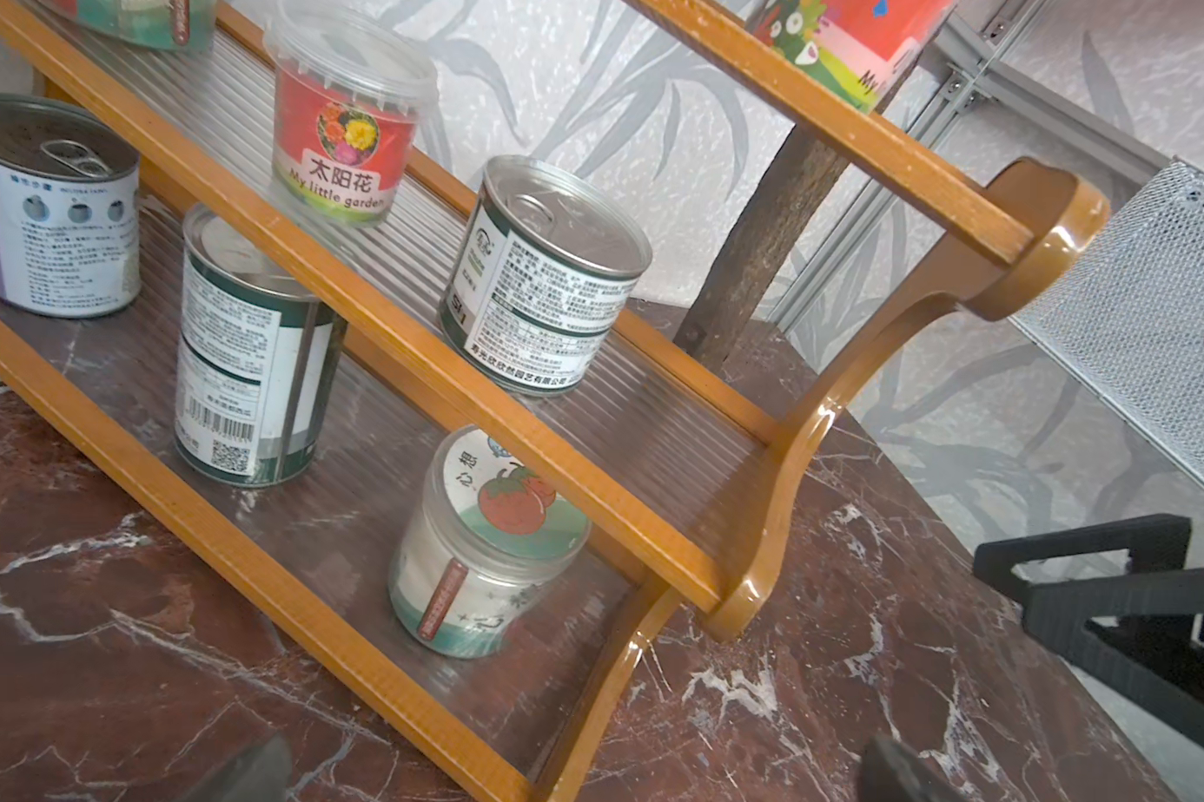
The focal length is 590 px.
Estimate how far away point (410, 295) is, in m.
0.264
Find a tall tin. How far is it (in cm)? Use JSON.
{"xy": [261, 345], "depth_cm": 26.1}
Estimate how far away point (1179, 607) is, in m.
0.166
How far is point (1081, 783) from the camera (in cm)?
50.8
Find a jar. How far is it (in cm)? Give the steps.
Pixel: (492, 536)
Edge pixels: (417, 508), (533, 604)
Apparent span = √((533 - 417)² + (604 - 508)²) = 151 px
True span ≈ 7.1 cm
Distance = focal length × true span / apparent span = 590 × 7.1 / 151 = 27.7 cm
